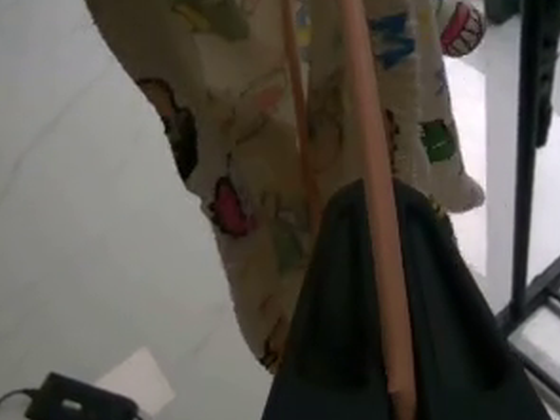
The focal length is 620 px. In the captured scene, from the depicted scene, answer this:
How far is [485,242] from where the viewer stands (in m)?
1.244

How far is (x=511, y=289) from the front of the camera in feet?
3.544

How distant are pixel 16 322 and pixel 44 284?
104 millimetres

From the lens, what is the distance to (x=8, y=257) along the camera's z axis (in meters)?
1.572

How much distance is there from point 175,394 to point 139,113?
2.852 feet

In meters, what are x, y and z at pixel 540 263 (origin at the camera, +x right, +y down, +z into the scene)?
(0.517, 0.106, 1.183)

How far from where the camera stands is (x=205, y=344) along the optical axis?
4.165 ft

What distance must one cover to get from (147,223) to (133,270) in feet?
0.442

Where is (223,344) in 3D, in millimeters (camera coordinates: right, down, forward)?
(-112, 275, 1260)

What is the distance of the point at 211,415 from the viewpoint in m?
1.174

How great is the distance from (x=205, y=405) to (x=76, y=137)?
0.936m

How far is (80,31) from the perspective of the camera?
212.5 cm

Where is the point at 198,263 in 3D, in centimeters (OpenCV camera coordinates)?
(-18.0, 12.1, 140.6)

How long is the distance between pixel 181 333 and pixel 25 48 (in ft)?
4.375

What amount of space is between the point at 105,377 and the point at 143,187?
50.5 centimetres

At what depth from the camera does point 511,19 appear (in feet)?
5.319

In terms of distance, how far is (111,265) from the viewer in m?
1.467

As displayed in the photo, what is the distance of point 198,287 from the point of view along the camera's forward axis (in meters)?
1.364
